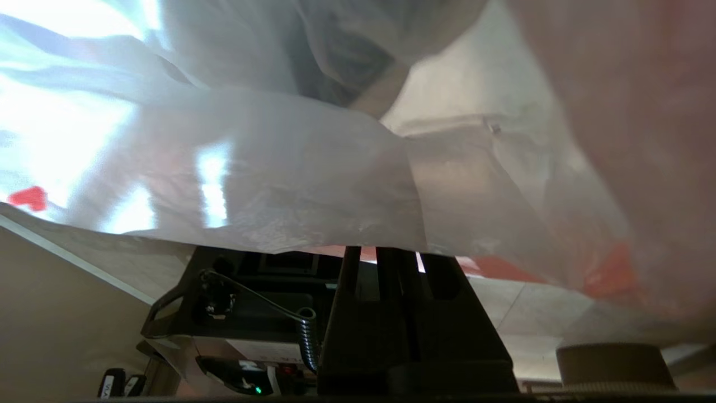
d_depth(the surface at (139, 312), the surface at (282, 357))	0.594 m
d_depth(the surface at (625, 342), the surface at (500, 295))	0.139 m
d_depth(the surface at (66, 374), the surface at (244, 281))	0.395 m
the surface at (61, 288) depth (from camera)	0.848 m
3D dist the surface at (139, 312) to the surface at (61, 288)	0.240 m
